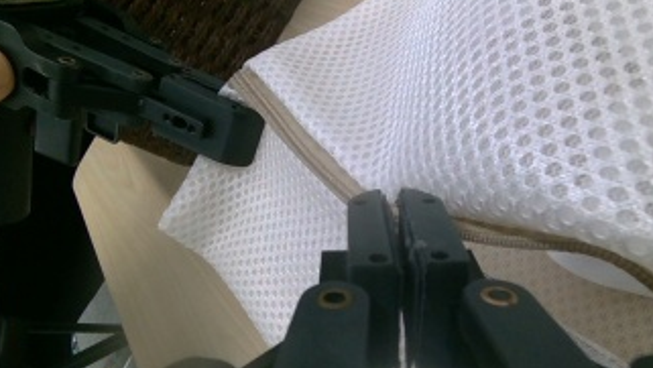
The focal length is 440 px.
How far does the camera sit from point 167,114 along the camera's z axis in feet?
0.583

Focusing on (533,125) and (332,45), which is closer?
(533,125)

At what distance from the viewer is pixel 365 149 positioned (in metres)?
0.151

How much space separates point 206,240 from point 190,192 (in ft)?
0.073

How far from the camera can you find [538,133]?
0.090 meters

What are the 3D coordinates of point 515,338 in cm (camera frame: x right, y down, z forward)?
(2.6, 2.1, 5.8)

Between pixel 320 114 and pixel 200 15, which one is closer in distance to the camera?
pixel 320 114

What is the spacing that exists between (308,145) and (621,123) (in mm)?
103

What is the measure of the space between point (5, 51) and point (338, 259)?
144mm

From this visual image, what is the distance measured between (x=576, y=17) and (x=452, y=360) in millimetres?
74

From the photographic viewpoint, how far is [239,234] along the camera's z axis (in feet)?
0.616

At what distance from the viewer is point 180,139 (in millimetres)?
185

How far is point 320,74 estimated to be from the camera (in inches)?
7.00

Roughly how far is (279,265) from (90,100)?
91 millimetres

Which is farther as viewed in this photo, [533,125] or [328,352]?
[533,125]

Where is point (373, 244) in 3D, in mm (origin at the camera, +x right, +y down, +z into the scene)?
(9, 12, 85)

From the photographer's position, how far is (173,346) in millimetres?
295

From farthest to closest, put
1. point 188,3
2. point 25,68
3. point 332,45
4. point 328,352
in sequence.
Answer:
point 188,3 > point 332,45 > point 25,68 > point 328,352

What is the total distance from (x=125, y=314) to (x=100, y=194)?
174mm

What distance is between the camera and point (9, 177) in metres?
0.219

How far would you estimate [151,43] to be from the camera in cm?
20.2

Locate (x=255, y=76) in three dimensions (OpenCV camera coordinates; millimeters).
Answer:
(-28, -43, 179)

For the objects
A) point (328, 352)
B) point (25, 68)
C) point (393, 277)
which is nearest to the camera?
point (328, 352)
